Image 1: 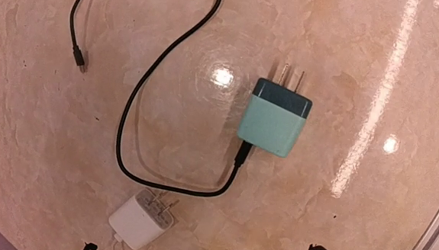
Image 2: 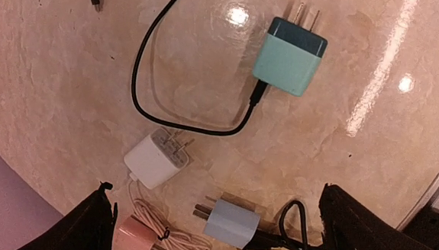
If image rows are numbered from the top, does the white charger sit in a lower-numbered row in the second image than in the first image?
Yes
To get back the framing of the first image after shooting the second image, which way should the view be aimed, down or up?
Up
